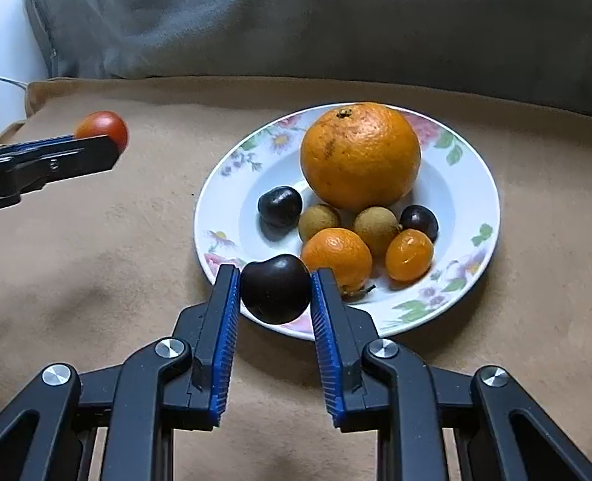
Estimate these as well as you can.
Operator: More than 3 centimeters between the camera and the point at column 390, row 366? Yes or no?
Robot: yes
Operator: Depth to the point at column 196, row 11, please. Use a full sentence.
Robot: The depth at the point at column 196, row 11 is 28 centimeters.
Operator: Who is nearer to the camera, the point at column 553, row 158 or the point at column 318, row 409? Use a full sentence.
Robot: In this photo, of the point at column 553, row 158 and the point at column 318, row 409, the one closer to the camera is the point at column 318, row 409.
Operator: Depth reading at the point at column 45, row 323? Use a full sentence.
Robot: The distance between the lens and the point at column 45, row 323 is 22 centimeters.
